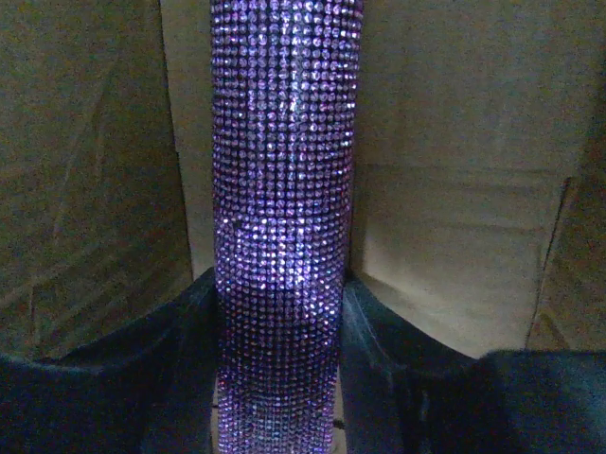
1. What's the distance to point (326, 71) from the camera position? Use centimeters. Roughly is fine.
10 cm
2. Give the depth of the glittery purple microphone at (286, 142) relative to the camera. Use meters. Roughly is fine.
0.10 m
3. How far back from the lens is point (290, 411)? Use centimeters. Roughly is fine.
12 cm
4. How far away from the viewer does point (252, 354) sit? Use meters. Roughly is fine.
0.11 m
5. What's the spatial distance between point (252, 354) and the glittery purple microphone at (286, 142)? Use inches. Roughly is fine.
2 in
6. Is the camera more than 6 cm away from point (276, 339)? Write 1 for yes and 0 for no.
1
